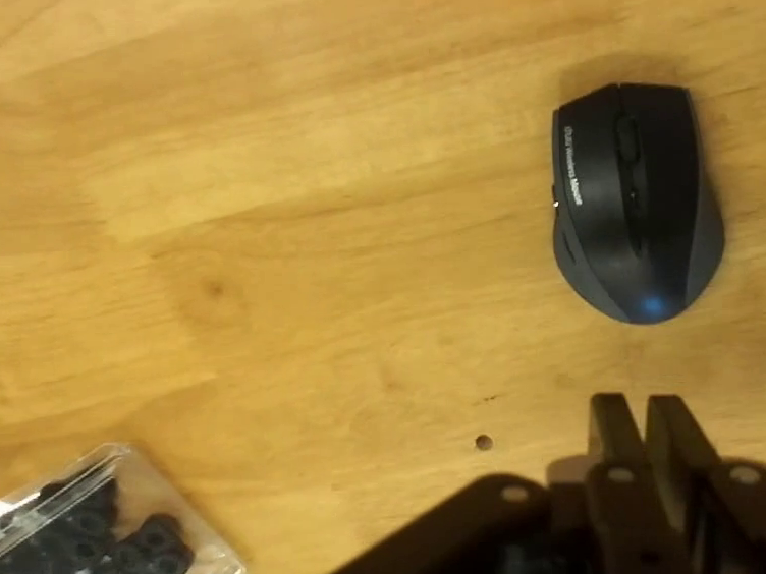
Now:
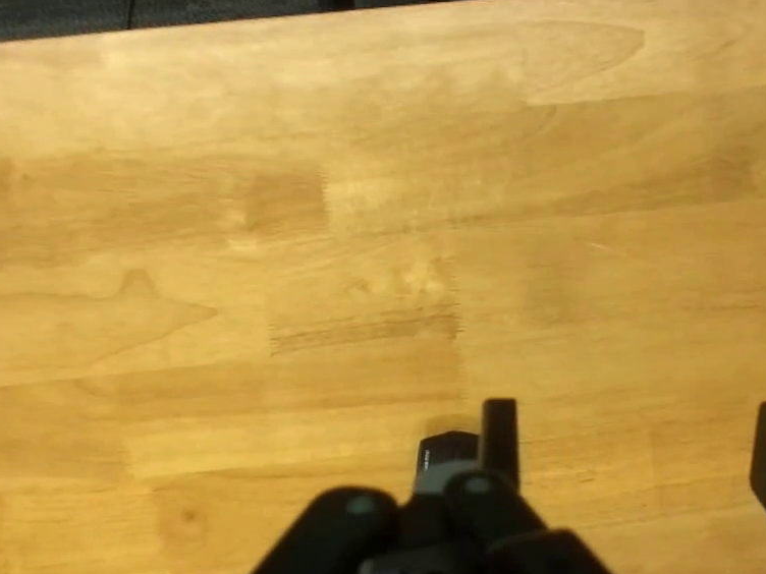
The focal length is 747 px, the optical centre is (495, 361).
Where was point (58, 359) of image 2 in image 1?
out of view
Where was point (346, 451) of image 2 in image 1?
[430, 152]
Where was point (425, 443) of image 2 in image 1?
[562, 115]
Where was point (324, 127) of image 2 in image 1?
out of view
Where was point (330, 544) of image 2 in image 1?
on the gripper
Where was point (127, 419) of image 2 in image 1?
[76, 150]
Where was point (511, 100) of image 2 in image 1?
out of view
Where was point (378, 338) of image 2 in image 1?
out of view
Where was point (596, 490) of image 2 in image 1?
out of view
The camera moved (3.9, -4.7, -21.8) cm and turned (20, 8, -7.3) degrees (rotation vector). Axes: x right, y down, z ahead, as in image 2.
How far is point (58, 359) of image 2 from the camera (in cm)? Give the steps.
Match in image 1: out of view, so can't triangulate
Depth by eye ≈ 53.1 cm
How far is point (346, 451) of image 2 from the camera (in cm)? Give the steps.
Match in image 1: (430, 152)
Lens distortion: small
Without the rotation = (430, 152) rotated by (-20, -8, 7.3) degrees = (337, 403)
Parallax in y = 403 − 451 = -48 px
Pixels from centre = 403 − 361 = 42 px
Depth = (focal length × move down − pixels from centre × move ahead) / parallax = (747 × (-4.7) − 42 × (-21.8)) / (-48) = (-3510.9 − (-915.6)) / (-48) = -2595.3 / (-48) = 54.1 cm
